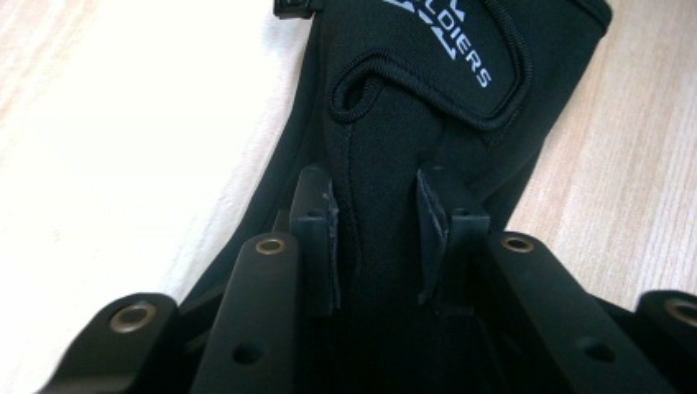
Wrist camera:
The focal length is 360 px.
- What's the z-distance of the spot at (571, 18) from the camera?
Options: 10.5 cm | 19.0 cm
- 10.5 cm
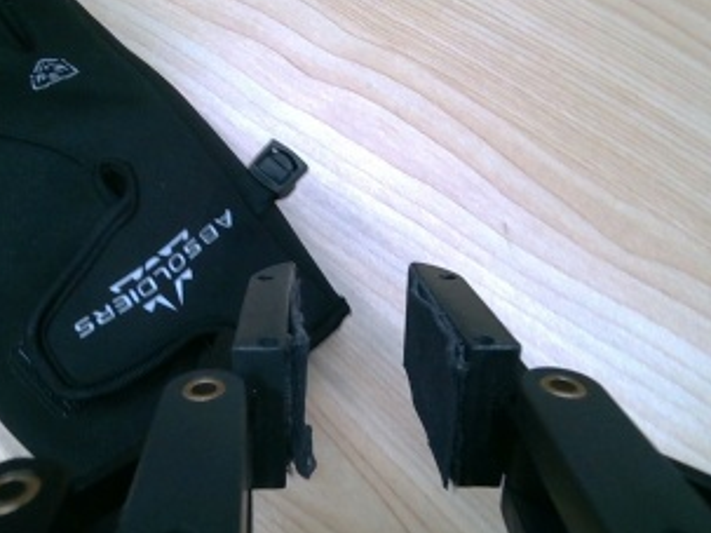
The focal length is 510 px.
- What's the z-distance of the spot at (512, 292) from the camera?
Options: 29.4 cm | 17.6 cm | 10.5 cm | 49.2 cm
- 17.6 cm
